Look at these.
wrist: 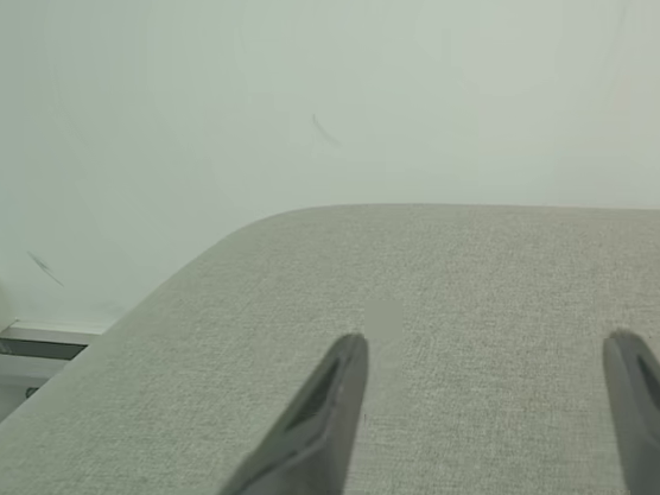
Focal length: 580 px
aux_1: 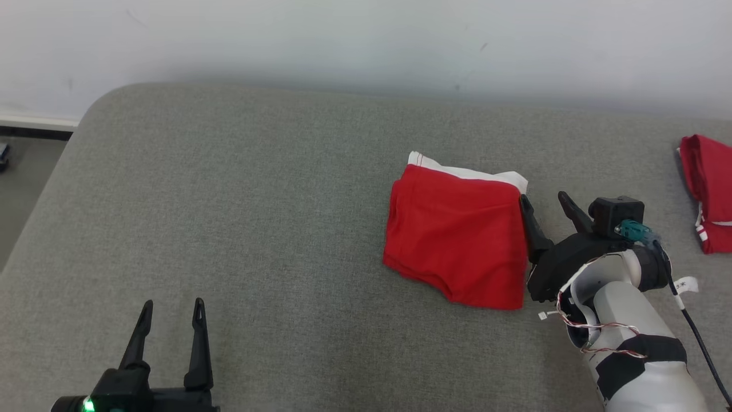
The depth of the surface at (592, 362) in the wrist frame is 0.258 m.
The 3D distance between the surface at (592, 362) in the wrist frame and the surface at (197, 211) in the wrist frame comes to 0.627 m.
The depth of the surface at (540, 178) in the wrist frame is 0.622 m.
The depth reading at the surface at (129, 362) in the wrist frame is 0.365 m.
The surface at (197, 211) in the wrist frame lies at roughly 0.808 m from the camera.
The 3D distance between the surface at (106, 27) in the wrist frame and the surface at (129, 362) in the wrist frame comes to 0.505 m.
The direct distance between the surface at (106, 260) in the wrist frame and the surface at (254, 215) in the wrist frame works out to 0.255 m.
